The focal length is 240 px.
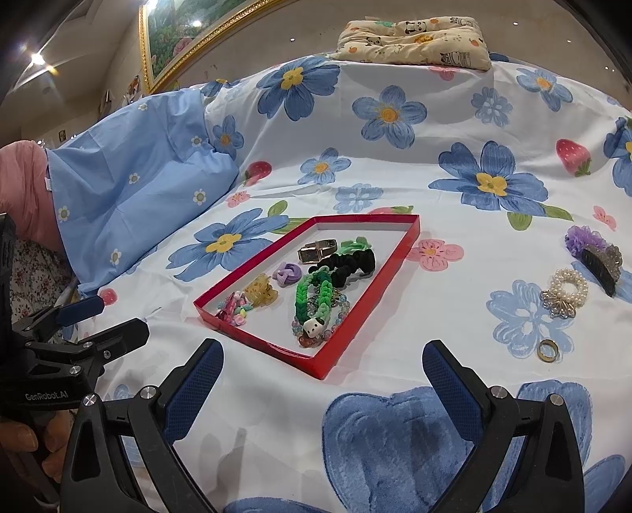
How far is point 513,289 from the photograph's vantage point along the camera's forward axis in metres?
0.209

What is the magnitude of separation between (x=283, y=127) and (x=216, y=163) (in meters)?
0.268

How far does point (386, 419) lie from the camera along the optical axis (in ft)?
0.391

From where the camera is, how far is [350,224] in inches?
17.10

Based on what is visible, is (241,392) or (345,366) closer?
(241,392)

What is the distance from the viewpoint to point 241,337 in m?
0.222

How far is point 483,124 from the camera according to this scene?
410 mm

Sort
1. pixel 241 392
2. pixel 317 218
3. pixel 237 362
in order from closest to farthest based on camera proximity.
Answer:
1. pixel 241 392
2. pixel 237 362
3. pixel 317 218

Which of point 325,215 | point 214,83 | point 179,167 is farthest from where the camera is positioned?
point 214,83

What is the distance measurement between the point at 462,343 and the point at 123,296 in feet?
1.882

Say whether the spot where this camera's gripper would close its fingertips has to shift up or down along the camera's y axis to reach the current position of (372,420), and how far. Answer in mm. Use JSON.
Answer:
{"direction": "down", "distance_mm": 51}

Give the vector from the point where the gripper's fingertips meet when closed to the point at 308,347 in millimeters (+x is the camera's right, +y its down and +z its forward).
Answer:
(-13, 35, 89)

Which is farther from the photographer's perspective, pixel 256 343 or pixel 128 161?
pixel 128 161

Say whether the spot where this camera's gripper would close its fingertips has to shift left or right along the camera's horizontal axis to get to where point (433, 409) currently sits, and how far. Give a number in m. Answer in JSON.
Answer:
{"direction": "right", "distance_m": 0.065}

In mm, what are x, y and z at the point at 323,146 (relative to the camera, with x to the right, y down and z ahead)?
(7, -341, 610)

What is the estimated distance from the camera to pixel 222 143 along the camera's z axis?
75.4 cm

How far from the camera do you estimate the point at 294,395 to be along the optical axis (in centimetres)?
14.6

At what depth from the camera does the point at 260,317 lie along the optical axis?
0.921ft

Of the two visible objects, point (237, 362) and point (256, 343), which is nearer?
point (237, 362)

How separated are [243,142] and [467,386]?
86.0 centimetres

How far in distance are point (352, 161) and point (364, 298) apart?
473 mm

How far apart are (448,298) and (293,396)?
0.595 feet

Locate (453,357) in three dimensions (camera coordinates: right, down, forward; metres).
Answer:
(0.055, 0.036, 0.087)

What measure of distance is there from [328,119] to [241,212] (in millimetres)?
342

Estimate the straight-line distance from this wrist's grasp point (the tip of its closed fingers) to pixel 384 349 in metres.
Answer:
0.091

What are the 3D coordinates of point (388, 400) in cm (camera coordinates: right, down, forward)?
(4.0, 7.7, 12.7)

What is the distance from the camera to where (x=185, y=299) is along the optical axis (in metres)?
0.335
